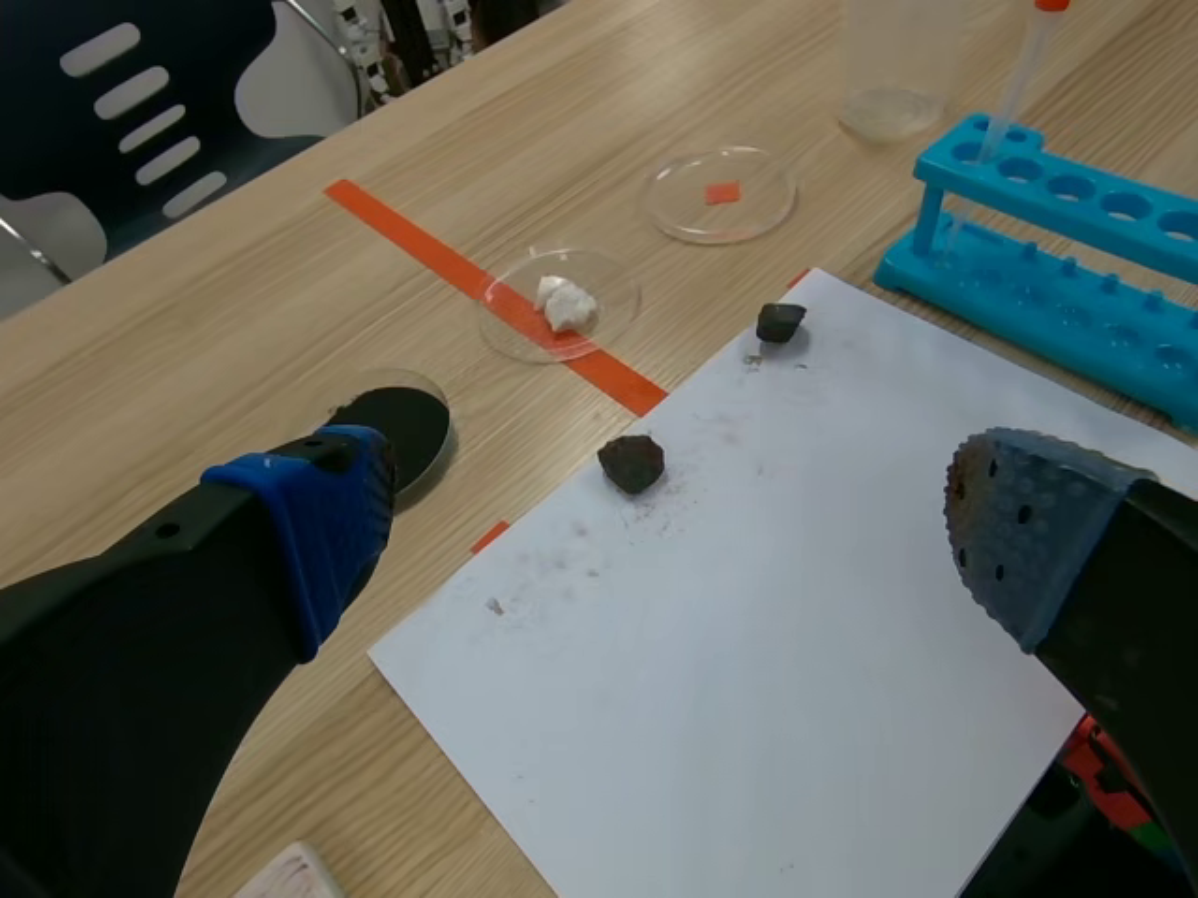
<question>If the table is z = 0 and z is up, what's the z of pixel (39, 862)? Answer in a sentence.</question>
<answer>Its height is 21.2cm.</answer>
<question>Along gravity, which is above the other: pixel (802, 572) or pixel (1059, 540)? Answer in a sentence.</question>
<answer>Pixel (1059, 540) is higher.</answer>
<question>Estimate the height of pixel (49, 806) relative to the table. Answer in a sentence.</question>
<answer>Its height is 21.4cm.</answer>
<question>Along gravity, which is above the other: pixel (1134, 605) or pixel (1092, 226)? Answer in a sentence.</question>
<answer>Pixel (1134, 605) is higher.</answer>
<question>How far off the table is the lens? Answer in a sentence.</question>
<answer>It's 27.2cm up.</answer>
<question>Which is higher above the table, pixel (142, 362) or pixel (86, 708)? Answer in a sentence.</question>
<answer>It's pixel (86, 708).</answer>
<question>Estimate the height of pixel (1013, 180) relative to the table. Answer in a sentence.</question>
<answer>It's 7.3cm up.</answer>
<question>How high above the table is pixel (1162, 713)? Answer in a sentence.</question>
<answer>It's 18.5cm up.</answer>
